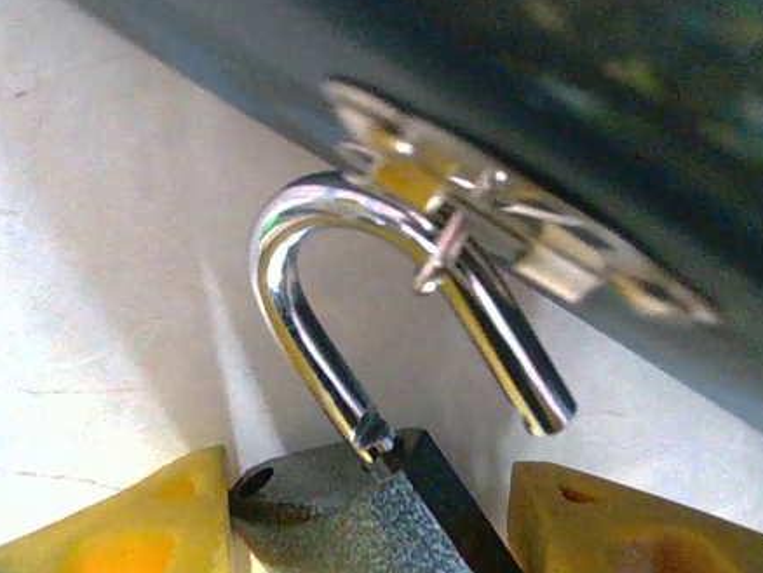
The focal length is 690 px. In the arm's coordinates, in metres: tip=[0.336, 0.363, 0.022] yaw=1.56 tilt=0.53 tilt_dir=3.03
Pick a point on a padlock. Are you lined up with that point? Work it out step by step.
Padlock: at (371, 535)
Going straight down, the gripper lands at: (387, 500)
Gap right in the picture ~ -0.003 m
Gap up in the picture ~ 0.002 m
Picture right, in the arm's axes = (cos(yaw), sin(yaw)) = (cos(1.56), sin(1.56)) = (0.011, 1.000)
Picture up, in the arm's axes = (-sin(yaw), cos(yaw)) = (-1.000, 0.011)
Move = gap right * picture right + gap up * picture up = -0.003 * (0.011, 1.000) + 0.002 * (-1.000, 0.011) = (-0.002, -0.003) m
New position = tip + move = (0.336, 0.363) + (-0.002, -0.003) = (0.334, 0.360) m
Length of the move = sqrt((-0.002)**2 + (-0.003)**2) = 0.004 m
Lined up (within 0.02 m)? 0.004 < 0.02, so yes
